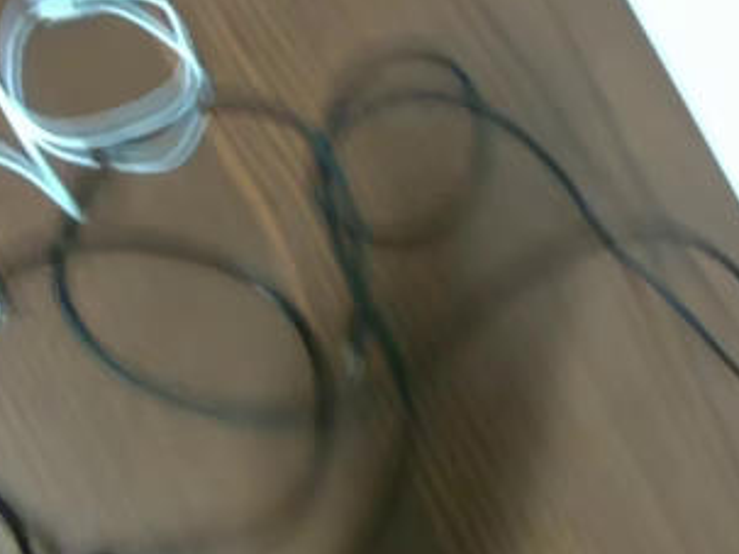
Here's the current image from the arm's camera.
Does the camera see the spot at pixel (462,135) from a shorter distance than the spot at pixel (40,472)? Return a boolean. false
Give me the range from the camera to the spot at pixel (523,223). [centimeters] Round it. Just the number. 49
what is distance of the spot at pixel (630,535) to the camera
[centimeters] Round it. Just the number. 46
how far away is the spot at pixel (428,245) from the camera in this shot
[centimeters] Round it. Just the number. 46
